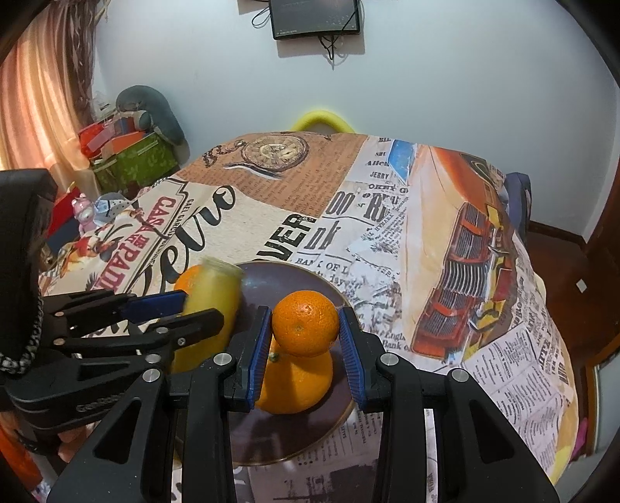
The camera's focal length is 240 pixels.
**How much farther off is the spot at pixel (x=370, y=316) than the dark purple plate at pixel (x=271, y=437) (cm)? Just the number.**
7.4

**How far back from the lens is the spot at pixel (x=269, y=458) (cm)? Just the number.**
11.7

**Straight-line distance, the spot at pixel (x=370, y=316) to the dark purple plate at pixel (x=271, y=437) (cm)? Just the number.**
13.5

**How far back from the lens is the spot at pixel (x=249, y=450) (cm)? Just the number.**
12.4

